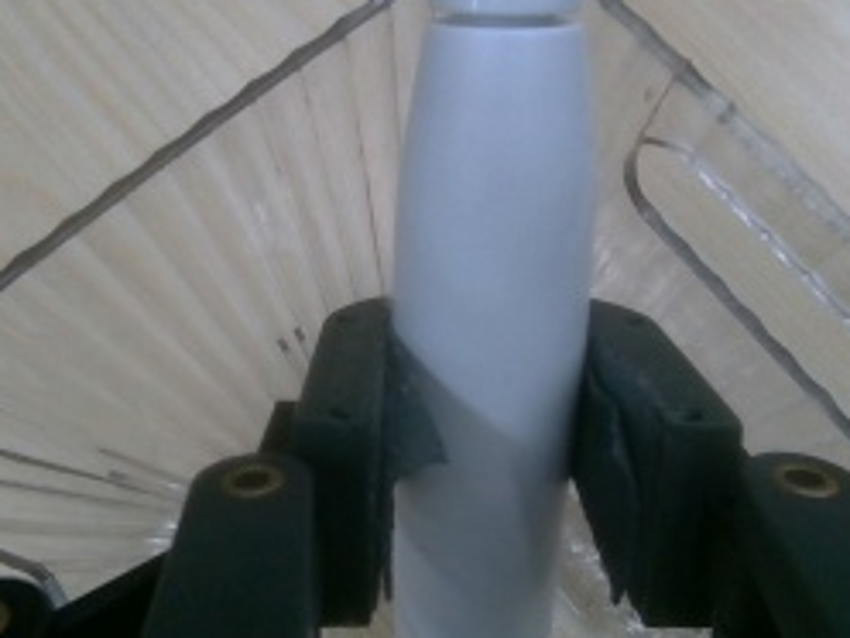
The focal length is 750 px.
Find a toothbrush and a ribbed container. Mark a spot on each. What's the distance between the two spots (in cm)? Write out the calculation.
Toothbrush: at (498, 186), depth ≈ 7.9 cm
Ribbed container: at (97, 375), depth ≈ 18.7 cm
Offset in the image plane ≈ 9.3 cm
Depth offset = 18.7 - 7.9 = 10.8 cm
Total distance = sqrt(offset in the image plane^2 + depth offset^2) = sqrt(9.3^2 + 10.8^2) = 14.3 cm
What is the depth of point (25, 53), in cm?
21.6
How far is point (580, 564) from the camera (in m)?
0.17
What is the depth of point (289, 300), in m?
0.19
